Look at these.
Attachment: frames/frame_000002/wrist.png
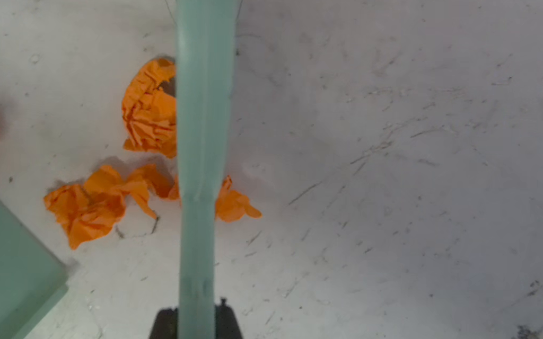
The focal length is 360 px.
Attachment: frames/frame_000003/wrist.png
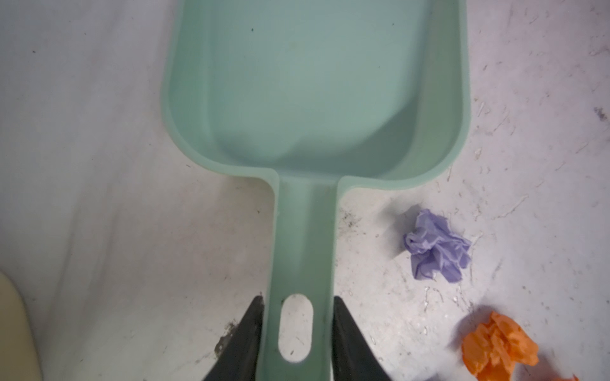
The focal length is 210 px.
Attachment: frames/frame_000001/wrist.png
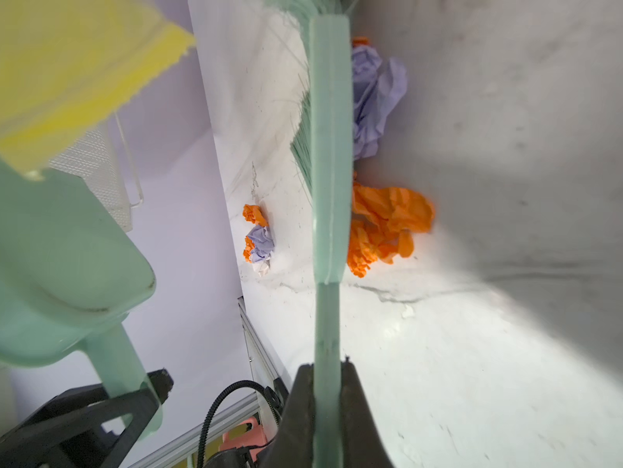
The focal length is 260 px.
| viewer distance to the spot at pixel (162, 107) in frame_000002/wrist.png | 0.16 m. |
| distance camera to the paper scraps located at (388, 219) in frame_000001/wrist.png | 0.12 m. |
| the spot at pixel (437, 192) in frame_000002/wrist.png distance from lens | 0.21 m. |
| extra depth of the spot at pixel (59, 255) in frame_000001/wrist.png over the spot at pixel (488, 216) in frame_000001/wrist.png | 0.08 m. |
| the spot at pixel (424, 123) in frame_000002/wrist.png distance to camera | 0.21 m. |
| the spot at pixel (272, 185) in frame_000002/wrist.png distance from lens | 0.18 m. |
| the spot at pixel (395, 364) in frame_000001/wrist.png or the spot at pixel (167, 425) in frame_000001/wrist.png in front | The spot at pixel (395, 364) in frame_000001/wrist.png. |
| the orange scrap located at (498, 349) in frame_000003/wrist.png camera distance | 0.11 m. |
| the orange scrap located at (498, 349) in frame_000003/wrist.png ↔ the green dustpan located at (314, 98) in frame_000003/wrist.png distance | 0.16 m. |
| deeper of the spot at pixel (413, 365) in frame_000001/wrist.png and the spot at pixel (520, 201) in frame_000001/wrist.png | The spot at pixel (413, 365) in frame_000001/wrist.png. |
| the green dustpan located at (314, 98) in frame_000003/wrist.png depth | 0.12 m. |
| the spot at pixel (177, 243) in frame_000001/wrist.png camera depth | 0.51 m. |
